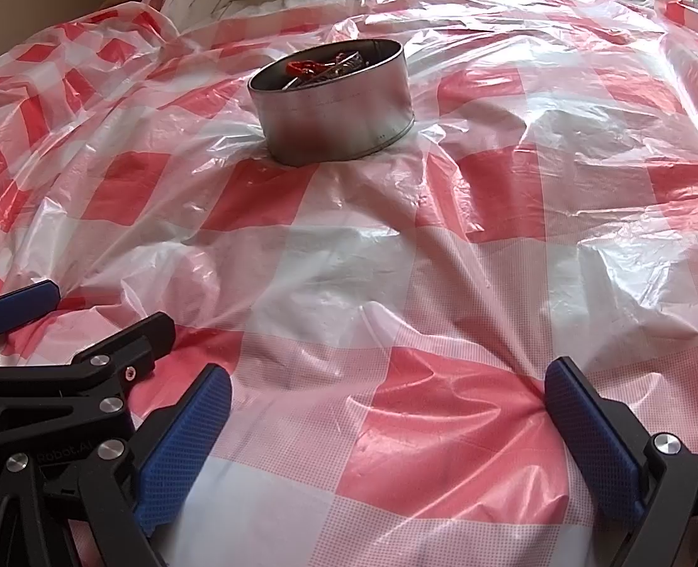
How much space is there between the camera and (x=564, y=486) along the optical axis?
71 mm

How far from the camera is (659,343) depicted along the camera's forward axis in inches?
3.53

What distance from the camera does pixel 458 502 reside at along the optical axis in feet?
0.247

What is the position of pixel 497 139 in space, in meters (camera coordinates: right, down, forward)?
(0.073, -0.071, 0.173)

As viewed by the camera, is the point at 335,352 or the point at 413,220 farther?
the point at 413,220

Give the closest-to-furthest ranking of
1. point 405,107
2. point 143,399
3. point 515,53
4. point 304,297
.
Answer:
point 143,399 → point 304,297 → point 405,107 → point 515,53

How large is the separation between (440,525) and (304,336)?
8.0 cm

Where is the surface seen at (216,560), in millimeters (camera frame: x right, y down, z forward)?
(-33, 66, 72)

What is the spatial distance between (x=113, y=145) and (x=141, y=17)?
456mm

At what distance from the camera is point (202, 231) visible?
186 mm

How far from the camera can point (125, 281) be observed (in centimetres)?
16.9

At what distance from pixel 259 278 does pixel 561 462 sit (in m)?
0.128

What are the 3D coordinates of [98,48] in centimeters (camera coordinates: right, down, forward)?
(-40.6, -35.3, 42.9)

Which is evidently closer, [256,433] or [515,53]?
[256,433]

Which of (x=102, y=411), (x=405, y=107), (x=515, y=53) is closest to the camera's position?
(x=102, y=411)

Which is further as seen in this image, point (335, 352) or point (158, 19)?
point (158, 19)

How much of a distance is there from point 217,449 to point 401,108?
0.643ft

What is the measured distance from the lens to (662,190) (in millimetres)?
126

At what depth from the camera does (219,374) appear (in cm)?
10.8

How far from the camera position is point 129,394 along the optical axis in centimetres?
11.8

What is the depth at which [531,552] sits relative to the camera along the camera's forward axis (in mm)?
62

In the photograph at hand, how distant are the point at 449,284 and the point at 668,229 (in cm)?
9.4

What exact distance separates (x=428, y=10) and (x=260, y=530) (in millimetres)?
508
